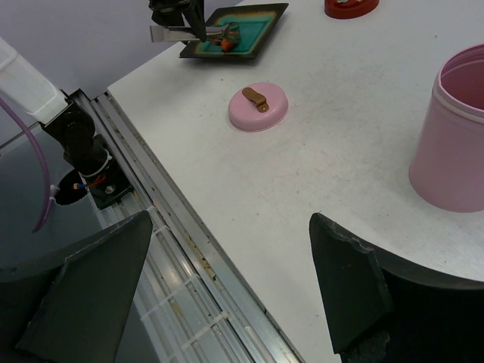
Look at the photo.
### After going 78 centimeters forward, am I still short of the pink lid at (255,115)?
no

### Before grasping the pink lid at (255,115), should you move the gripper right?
yes

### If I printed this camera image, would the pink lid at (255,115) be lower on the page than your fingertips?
no

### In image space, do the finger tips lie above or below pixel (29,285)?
above

